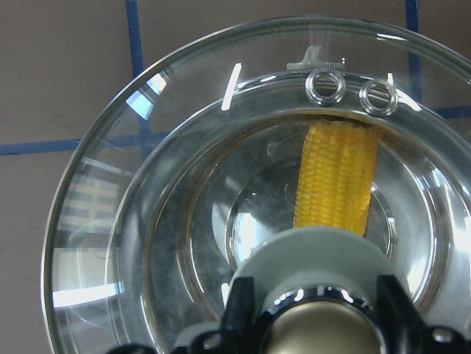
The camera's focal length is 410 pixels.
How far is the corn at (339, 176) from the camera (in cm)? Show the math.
Physical size: about 4.8 cm
Edge pixels: (300, 171), (372, 181)
Apparent size = sqrt((372 - 300)^2 + (181 - 171)^2) = 73 px
Depth = focal length * physical size / apparent size = 410 * 4.8 / 73 = 27.0 cm
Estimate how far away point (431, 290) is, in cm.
28.7
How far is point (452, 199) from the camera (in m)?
0.246
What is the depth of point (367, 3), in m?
0.346
